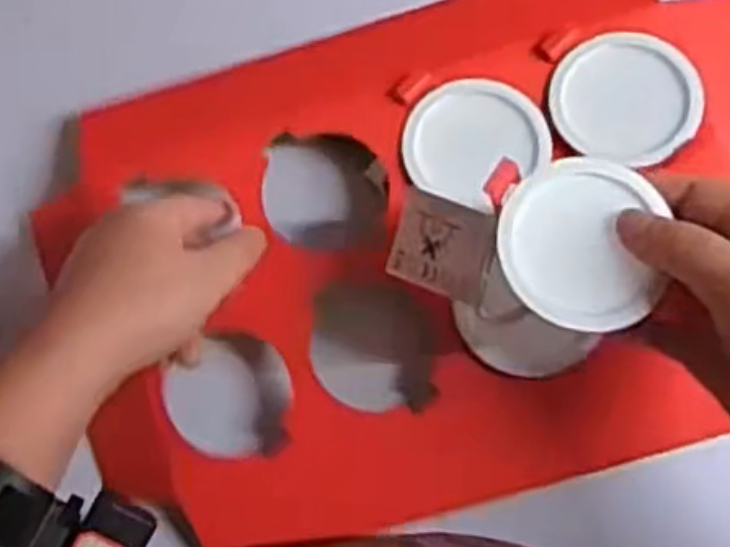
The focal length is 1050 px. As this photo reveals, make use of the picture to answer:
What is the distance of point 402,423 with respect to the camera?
53.5cm

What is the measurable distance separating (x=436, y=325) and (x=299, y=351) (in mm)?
70

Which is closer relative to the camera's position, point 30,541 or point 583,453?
point 30,541

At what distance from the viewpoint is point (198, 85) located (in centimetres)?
55.0

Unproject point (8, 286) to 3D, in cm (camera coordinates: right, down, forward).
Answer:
(-19.9, 0.7, 57.2)

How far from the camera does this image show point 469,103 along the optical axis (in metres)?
0.546

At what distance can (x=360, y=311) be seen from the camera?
536 millimetres

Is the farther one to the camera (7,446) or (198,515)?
(198,515)

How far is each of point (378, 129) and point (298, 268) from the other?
0.269 ft

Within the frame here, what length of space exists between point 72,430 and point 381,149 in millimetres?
215

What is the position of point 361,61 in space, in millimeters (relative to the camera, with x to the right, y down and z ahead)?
(-2, -110, 551)

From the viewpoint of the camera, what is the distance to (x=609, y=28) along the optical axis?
0.561 meters

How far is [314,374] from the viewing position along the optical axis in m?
0.535

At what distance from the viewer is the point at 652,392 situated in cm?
51.1

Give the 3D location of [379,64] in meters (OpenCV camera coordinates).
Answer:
(0.007, -0.108, 0.549)

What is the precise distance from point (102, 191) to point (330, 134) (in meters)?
0.122

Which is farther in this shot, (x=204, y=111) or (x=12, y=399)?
(x=204, y=111)

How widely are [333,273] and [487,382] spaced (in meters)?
0.093

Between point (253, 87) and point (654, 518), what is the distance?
0.297 meters

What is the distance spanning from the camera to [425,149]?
21.28 inches

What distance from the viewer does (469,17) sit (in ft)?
1.848
